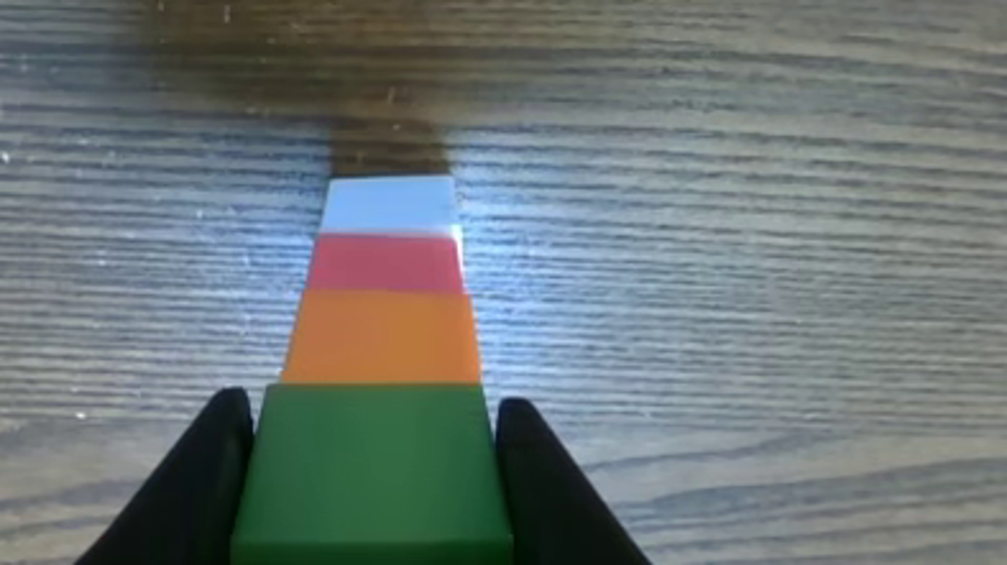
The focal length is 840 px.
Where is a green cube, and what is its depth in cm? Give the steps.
Pixel: (371, 538)
Endpoints: (241, 510), (504, 510)
Size in the image = 504 − 241 = 263 px
Physical size ≈ 2.4 cm
Distance from the camera = focal length × physical size / size in the image = 840 × 2.4 / 263 = 7.7 cm
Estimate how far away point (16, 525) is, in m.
0.208
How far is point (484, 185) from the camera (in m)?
0.175
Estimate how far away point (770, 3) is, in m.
0.162
